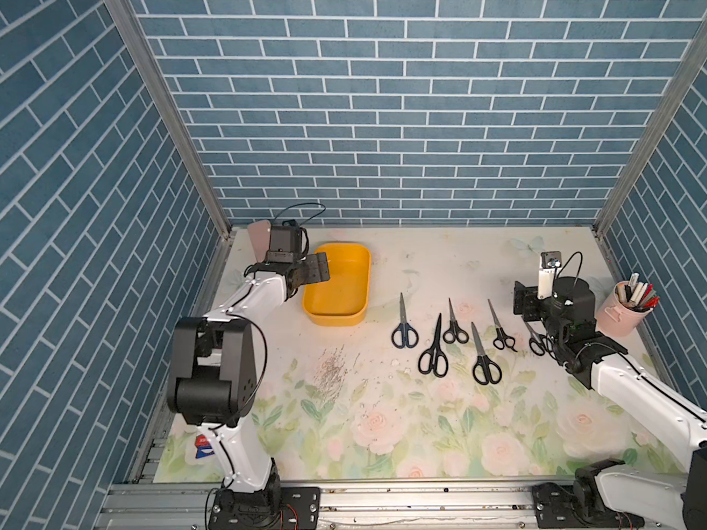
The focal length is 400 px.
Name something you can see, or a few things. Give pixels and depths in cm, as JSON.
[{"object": "black scissors", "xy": [486, 371], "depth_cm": 93.0}, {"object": "large black scissors", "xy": [434, 359], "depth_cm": 94.8}, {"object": "dark blue handled scissors", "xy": [404, 335], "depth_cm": 99.1}, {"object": "aluminium base rail", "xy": [375, 510], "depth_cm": 76.7}, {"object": "pens in cup", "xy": [641, 295], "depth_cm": 95.5}]
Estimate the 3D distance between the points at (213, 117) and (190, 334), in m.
0.69
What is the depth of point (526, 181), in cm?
113.9
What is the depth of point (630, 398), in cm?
54.0
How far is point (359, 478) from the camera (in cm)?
79.2
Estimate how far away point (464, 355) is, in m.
0.96
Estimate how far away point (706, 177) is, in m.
0.85
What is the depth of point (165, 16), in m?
0.81
